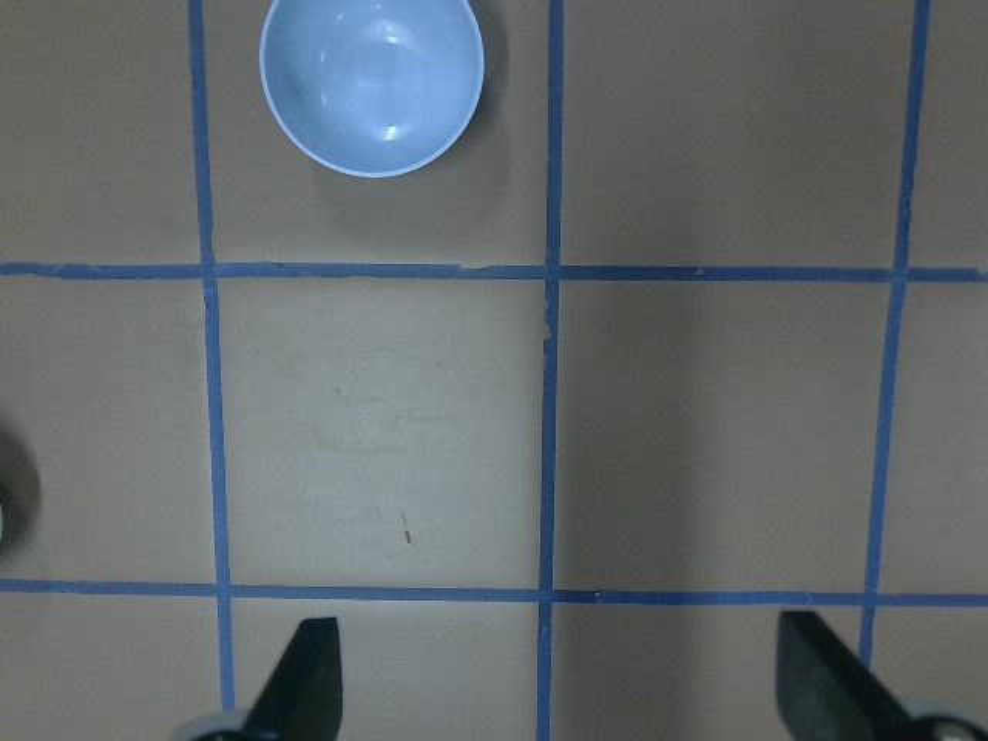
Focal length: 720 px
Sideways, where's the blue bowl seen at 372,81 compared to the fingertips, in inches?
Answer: left: 3.9 in
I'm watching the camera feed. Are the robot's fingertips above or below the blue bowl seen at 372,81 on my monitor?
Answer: below
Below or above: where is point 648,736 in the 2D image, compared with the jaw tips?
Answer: below
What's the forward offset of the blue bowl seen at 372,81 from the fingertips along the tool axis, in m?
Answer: 0.343 m
